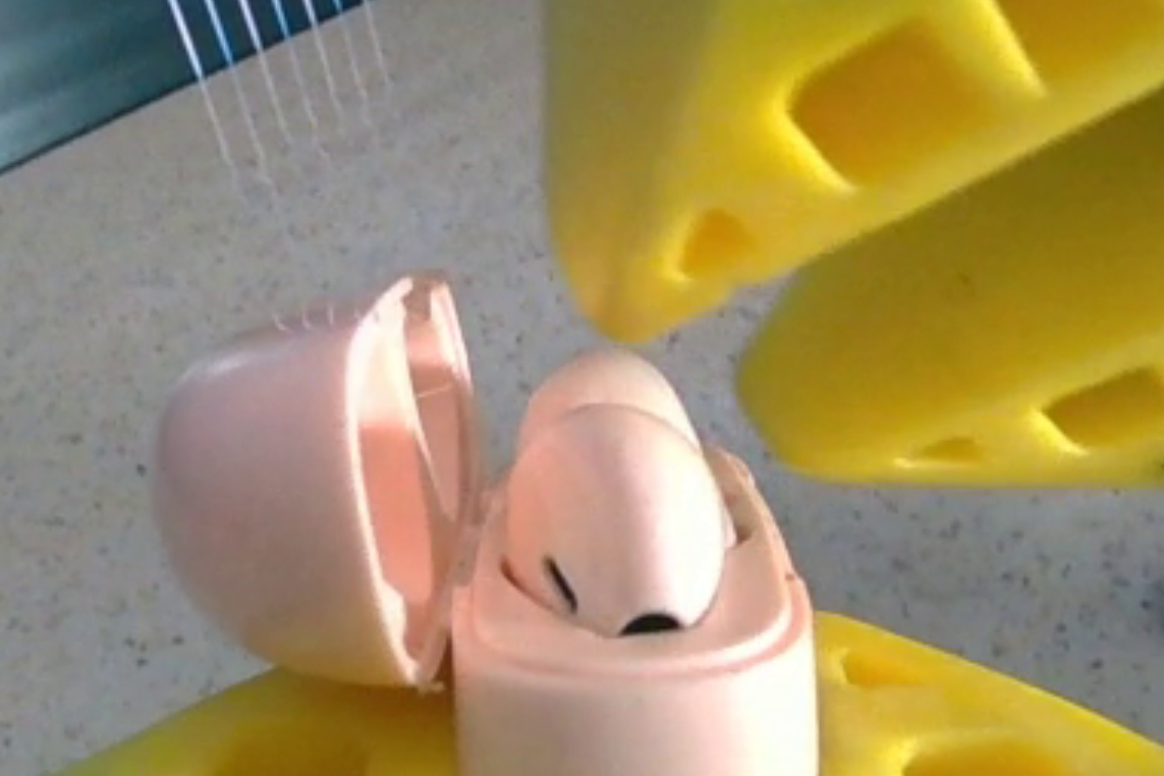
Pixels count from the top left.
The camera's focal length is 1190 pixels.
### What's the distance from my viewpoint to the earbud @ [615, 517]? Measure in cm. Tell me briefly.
It's about 6.3 cm away.

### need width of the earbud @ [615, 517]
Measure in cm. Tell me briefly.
Something like 1.2 cm.

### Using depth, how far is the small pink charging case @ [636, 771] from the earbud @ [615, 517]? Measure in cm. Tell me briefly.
Around 1.3 cm.

